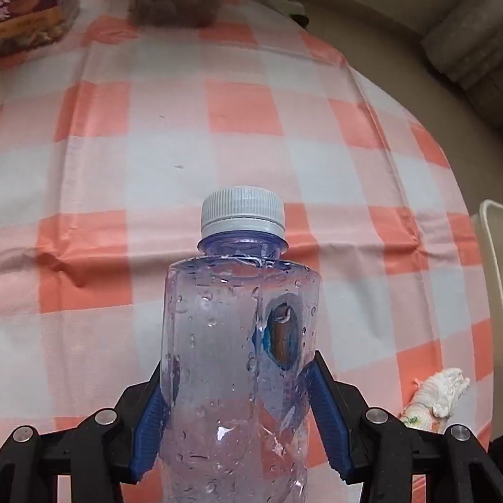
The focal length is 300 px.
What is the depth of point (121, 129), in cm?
16.7
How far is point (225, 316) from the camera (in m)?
0.095
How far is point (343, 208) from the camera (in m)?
0.199
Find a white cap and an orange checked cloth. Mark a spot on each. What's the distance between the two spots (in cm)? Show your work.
White cap: pixel (238, 208), depth ≈ 10.8 cm
Orange checked cloth: pixel (41, 186), depth ≈ 14.6 cm
Gap in the image plane ≈ 12.8 cm
Depth gap = 14.6 − 10.8 = 3.8 cm
Straight-line distance = √(gap in the image plane² + depth gap²) = √(12.8² + 3.8²) = 13.4 cm
